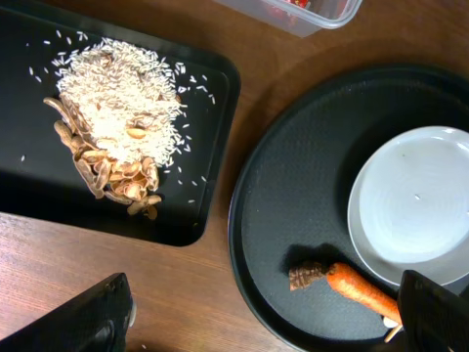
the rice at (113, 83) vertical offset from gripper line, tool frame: up: 2 cm
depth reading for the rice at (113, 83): 30 cm
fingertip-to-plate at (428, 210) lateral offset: right: 19 cm
